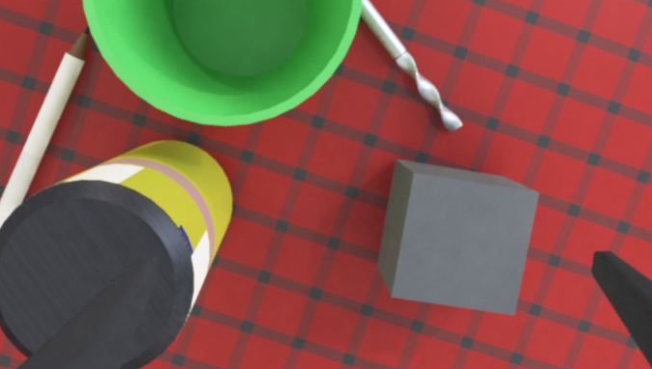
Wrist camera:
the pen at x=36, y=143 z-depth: 12.1 in.
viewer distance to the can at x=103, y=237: 7.3 in.
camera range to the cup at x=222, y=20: 12.1 in.
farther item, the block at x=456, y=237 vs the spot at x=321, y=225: The spot at x=321, y=225.
